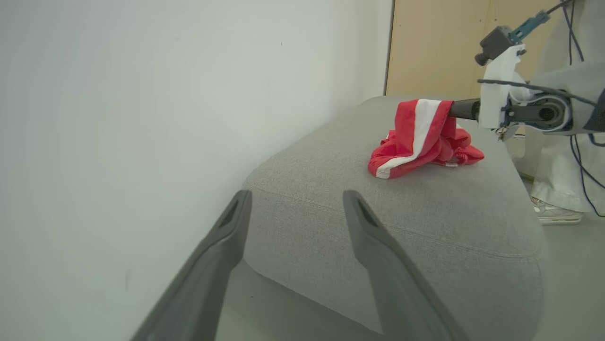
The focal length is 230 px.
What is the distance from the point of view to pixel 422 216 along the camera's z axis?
0.34 m

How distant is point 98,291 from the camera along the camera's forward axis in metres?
0.40

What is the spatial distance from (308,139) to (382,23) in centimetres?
121.1

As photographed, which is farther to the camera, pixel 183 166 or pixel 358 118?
pixel 358 118

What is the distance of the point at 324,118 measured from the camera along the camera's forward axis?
102.6 cm

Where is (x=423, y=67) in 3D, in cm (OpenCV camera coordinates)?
(80.6, -63.6, 151.4)

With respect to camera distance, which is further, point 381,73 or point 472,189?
point 381,73

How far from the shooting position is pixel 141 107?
1.301 ft

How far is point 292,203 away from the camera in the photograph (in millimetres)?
418

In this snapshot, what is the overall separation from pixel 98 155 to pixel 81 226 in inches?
4.62

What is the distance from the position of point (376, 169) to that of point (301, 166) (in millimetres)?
149

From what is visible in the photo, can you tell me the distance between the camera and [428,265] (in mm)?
309

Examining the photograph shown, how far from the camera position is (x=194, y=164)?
0.51m

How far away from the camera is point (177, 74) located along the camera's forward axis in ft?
1.44

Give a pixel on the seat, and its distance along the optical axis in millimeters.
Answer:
[401,213], 347 millimeters

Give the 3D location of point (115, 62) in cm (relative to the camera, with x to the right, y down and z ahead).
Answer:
(-29.3, -15.8, 35.0)

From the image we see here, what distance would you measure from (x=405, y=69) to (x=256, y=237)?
1.55 metres

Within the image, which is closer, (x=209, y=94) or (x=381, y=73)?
(x=209, y=94)
